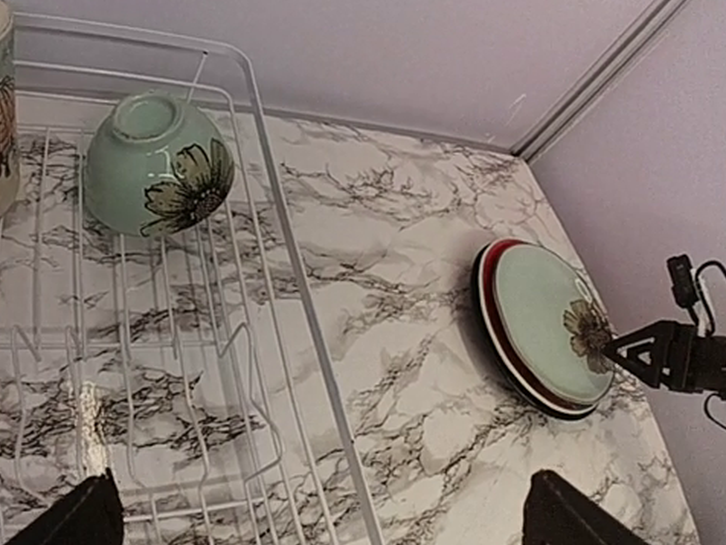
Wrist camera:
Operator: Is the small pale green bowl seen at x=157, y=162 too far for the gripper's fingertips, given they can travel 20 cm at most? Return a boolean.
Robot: true
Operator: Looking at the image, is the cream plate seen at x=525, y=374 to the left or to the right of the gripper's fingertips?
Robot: right
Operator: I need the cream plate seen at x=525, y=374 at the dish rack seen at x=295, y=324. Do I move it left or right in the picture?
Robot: left
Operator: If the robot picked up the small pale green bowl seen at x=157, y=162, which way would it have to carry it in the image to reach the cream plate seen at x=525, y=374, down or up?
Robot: down
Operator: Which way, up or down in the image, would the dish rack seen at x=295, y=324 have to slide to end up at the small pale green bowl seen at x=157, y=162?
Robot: up
